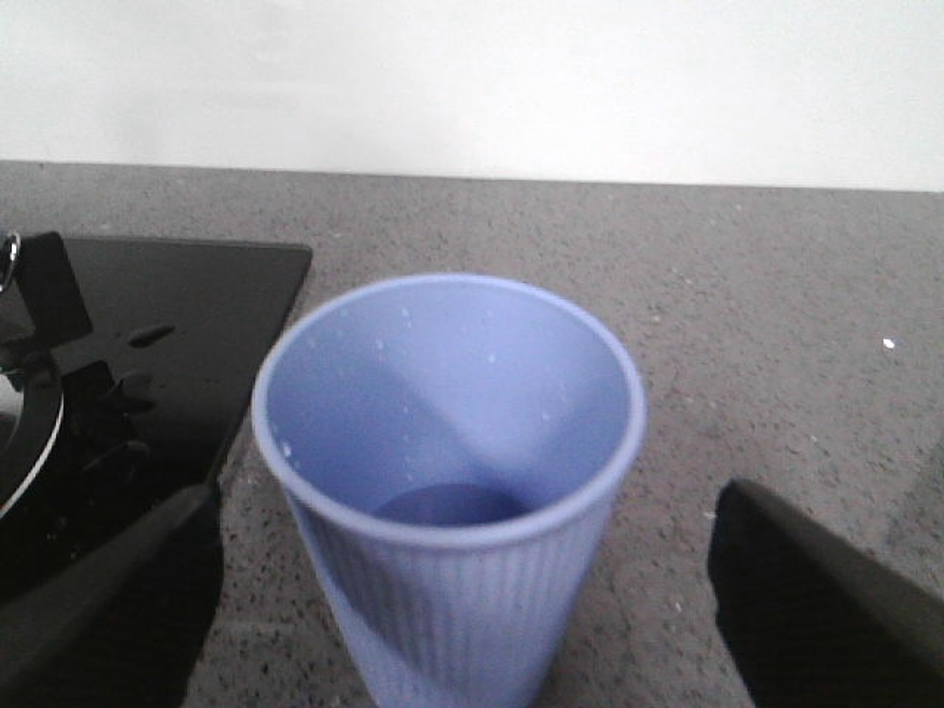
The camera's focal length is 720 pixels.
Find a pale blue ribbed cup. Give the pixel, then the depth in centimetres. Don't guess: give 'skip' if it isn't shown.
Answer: <450, 488>, 21.7 cm
